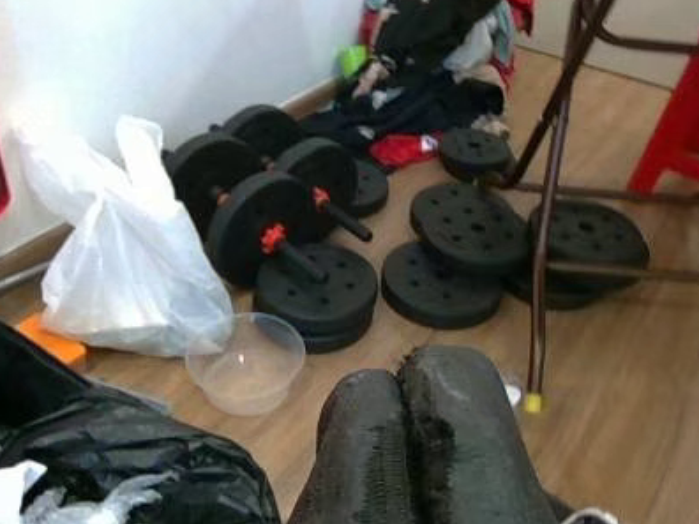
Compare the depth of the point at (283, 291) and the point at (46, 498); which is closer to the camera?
The point at (46, 498)
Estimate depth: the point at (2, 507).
Around 62.4 cm
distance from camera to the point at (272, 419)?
Around 101.7 cm
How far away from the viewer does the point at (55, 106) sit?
Around 113.1 cm
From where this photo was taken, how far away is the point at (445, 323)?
Around 117.6 cm
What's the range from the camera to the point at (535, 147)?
Around 116.7 cm
